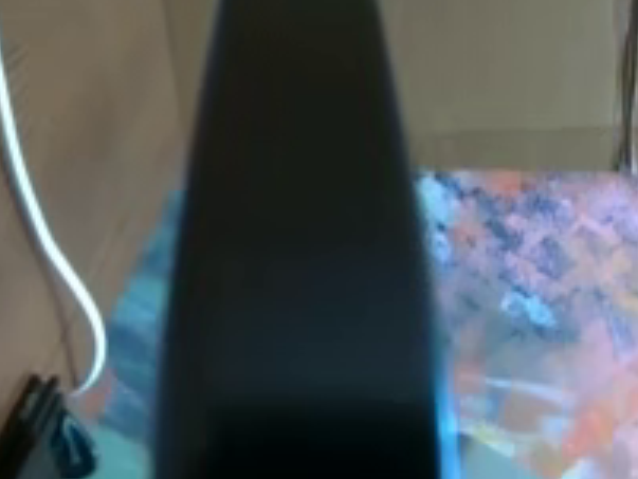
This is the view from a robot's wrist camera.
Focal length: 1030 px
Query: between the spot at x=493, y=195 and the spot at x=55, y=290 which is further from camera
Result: The spot at x=493, y=195
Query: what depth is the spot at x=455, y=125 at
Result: Roughly 1.027 meters
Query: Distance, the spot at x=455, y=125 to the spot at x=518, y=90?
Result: Roughly 0.072 meters
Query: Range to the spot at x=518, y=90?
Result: Roughly 0.999 meters
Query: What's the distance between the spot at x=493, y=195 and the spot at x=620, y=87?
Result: Roughly 0.174 meters
